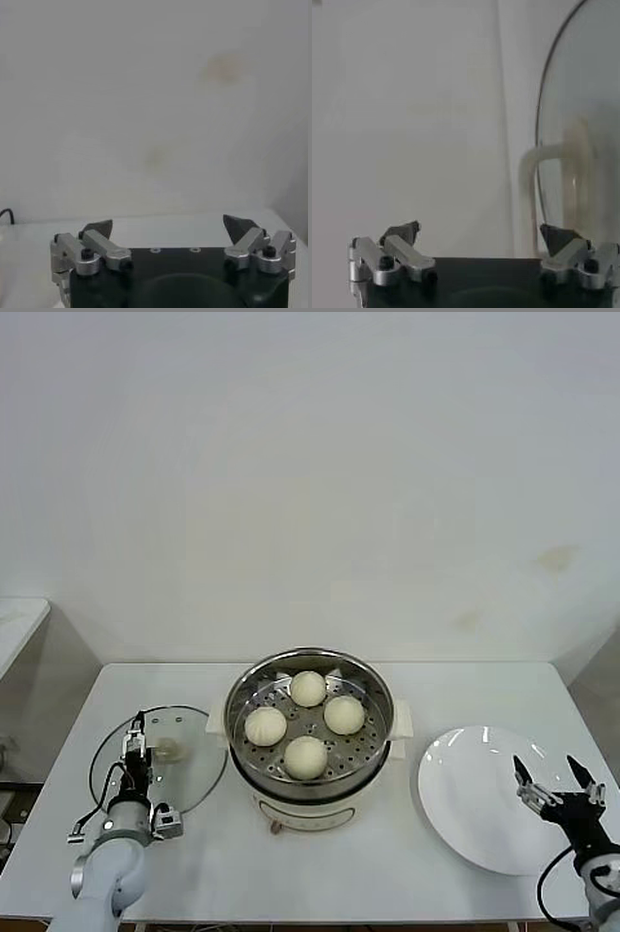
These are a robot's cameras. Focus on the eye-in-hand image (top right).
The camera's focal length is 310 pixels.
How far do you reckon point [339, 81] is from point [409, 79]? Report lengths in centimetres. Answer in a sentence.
Between point [339, 81] and point [409, 79], the distance is 9.9 cm.
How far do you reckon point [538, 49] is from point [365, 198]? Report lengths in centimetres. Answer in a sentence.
Between point [538, 49] and point [365, 198], the distance is 33.9 cm.
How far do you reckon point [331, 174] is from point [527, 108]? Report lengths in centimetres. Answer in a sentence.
Between point [331, 174] and point [527, 108], the distance is 30.6 cm.
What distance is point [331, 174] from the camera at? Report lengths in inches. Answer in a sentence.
From the viewpoint of this photo, point [331, 174] is 18.6 in away.
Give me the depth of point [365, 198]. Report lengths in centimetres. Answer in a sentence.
The distance from the camera to point [365, 198] is 48.9 cm.
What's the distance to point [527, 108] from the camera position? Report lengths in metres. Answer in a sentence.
Point [527, 108] lies at roughly 0.380 m from the camera.
